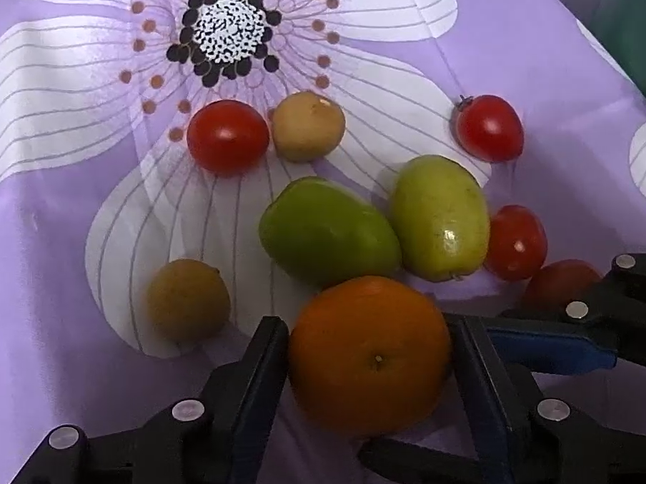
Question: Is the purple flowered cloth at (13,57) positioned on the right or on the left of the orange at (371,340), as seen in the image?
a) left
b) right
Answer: a

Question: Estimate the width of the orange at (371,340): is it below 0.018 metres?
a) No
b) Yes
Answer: a

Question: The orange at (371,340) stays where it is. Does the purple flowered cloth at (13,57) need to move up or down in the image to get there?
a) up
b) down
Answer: b

